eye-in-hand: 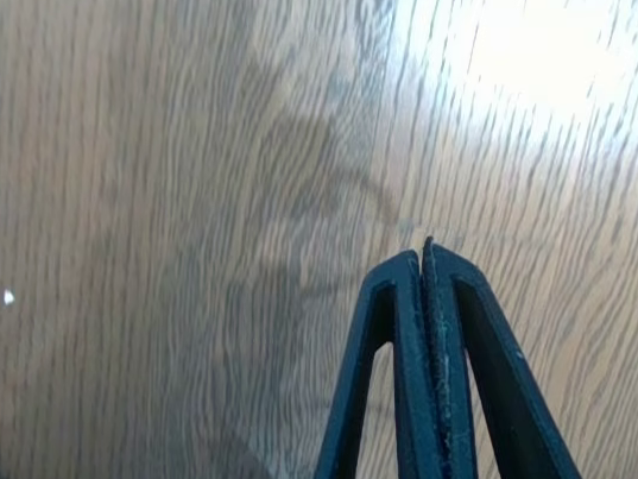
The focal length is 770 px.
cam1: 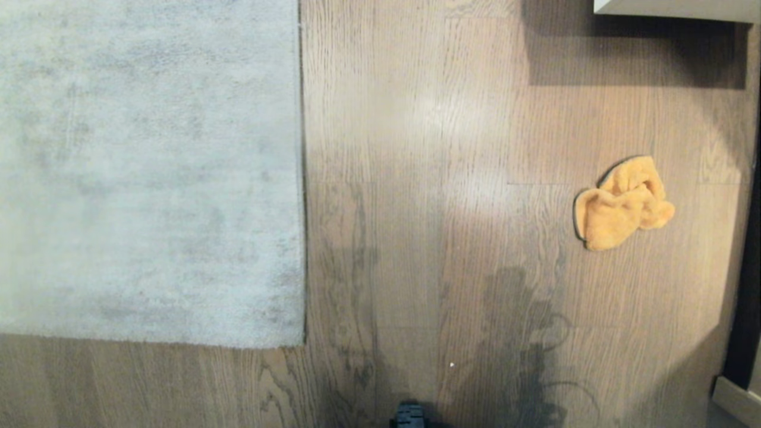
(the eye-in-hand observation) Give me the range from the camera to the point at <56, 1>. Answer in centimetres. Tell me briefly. About 46.4 cm from the camera.
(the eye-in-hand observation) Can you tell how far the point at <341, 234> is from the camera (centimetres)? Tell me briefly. Somewhere near 48.5 cm.
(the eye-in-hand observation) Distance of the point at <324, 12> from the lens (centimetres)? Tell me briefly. 45.5 cm.
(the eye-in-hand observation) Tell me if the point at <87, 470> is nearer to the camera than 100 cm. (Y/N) Y.
